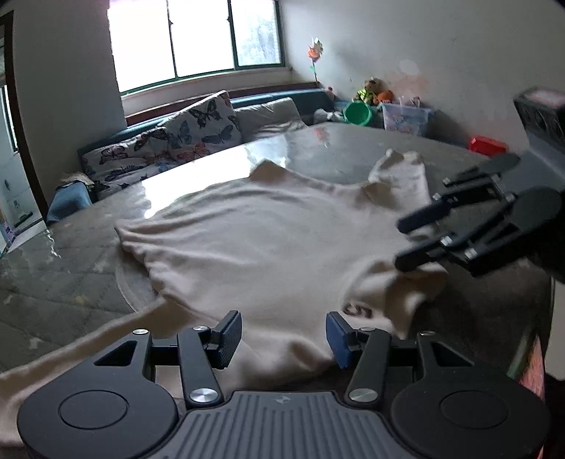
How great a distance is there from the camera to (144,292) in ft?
0.754

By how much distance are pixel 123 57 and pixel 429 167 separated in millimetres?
2754

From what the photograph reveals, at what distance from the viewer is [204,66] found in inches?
94.59

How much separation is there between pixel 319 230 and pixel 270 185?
0.502 ft

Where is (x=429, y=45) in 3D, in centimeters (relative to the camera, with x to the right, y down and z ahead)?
(113.3, -147.7, 155.2)

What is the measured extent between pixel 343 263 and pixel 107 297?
0.232 m

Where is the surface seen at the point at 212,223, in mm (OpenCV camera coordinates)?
(-86, -7, 332)

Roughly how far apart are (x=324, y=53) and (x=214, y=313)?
2929 mm

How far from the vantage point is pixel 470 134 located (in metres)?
1.641

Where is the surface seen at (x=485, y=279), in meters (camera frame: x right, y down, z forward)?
(0.188, 0.042, 0.199)

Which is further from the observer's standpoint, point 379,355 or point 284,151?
point 284,151

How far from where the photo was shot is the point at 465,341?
0.150 metres

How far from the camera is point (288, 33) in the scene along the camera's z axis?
2578mm

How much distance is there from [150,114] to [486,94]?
2.567 m

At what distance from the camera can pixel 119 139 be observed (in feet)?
5.071

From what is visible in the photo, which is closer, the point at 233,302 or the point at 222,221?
the point at 233,302

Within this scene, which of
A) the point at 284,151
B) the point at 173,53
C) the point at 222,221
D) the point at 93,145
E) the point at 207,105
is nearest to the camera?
the point at 222,221

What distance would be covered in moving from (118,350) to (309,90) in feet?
9.250

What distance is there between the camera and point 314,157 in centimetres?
53.7

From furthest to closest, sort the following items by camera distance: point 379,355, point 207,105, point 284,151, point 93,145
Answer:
point 207,105
point 93,145
point 284,151
point 379,355

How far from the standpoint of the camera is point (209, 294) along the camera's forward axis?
0.218 meters

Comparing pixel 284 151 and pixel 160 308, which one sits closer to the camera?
pixel 160 308

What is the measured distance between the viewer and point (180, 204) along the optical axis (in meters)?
0.396
